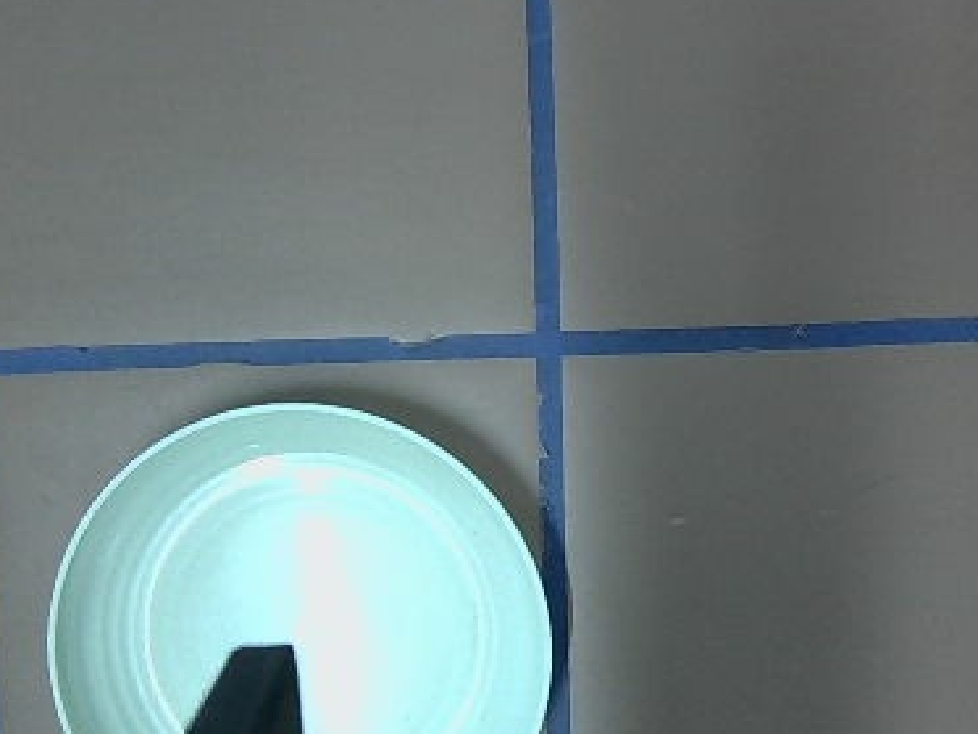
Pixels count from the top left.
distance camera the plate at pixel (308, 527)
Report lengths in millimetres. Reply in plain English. The depth at the plate at pixel (308, 527) is 490 mm.
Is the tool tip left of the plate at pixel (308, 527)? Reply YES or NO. NO
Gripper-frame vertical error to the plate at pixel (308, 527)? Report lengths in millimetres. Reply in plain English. In the end effector's frame, the vertical correction needed to align with the plate at pixel (308, 527) is 88 mm down.
